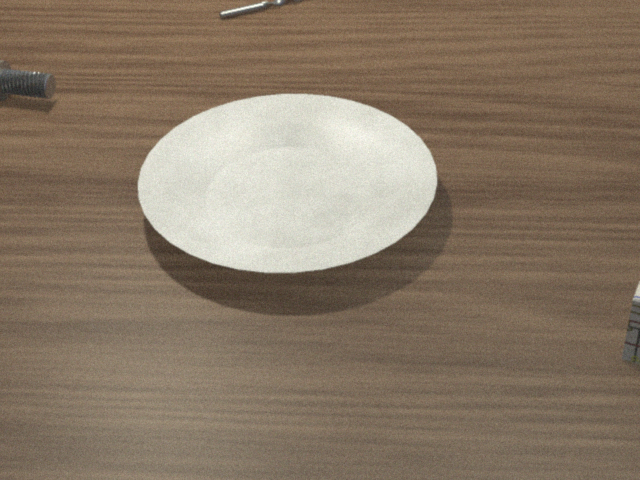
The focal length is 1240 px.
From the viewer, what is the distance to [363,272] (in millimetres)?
635

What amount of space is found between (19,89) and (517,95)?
0.303 metres

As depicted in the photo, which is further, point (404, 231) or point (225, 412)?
point (404, 231)

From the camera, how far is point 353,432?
1.810ft

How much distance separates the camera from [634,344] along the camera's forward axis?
1.882 feet

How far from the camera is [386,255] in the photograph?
0.645 meters

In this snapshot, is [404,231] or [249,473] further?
[404,231]

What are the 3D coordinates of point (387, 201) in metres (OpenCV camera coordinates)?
(0.036, -0.021, 0.666)

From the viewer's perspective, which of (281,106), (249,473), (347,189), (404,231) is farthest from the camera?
(281,106)

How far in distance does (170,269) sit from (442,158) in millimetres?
174

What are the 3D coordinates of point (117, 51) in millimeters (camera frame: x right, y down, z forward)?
(-132, -123, 810)

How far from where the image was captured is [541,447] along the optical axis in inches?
21.36

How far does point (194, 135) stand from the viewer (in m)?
0.708

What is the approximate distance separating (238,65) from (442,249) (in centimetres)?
22.0

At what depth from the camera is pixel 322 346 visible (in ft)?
1.949

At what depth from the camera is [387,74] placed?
781 millimetres

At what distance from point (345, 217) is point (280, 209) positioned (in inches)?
1.41
